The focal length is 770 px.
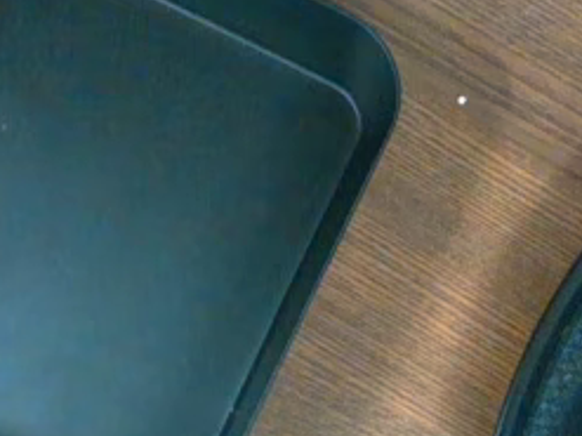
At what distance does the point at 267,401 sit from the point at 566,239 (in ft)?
0.387

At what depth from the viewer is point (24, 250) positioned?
267 millimetres

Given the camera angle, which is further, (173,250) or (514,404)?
(173,250)

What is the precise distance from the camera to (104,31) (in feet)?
0.903

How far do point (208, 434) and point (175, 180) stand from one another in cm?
8.4

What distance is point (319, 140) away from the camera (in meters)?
0.267

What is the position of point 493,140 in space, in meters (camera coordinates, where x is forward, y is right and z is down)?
(0.266, 0.071, -0.028)

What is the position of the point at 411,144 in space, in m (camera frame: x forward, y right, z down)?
(0.267, 0.042, -0.025)

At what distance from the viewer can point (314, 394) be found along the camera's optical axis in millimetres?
258

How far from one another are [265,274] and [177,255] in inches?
1.13

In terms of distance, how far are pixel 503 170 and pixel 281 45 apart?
8.6 centimetres

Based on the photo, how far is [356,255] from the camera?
263 mm

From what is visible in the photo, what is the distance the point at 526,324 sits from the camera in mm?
257

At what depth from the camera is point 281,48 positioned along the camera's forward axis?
0.265m

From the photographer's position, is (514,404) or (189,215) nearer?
(514,404)

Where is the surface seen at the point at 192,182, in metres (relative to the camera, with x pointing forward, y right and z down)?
(0.267, -0.031, -0.011)

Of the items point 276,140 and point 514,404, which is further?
point 276,140

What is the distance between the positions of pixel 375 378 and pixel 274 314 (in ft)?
0.132

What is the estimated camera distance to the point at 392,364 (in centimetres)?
25.8

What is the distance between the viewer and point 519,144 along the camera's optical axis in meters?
0.265

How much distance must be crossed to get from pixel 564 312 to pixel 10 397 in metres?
0.180
